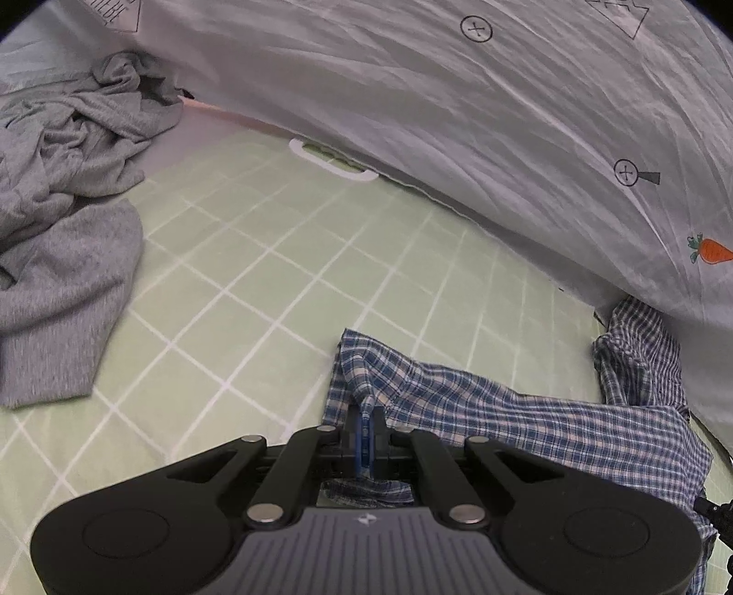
sensor-to-spot at (252, 227) distance: 21.6 centimetres.
closest to lens, the spot at (432, 121) or the spot at (155, 467): The spot at (155, 467).
the spot at (95, 374) depth (from camera): 13.0 centimetres.
the spot at (483, 259) depth from viewpoint: 28.7 centimetres.
true distance the spot at (155, 467) to the spot at (483, 259): 28.2 centimetres.
sensor-to-spot at (287, 173) distance: 26.3 centimetres.
the spot at (607, 252) z-depth: 27.0 centimetres.
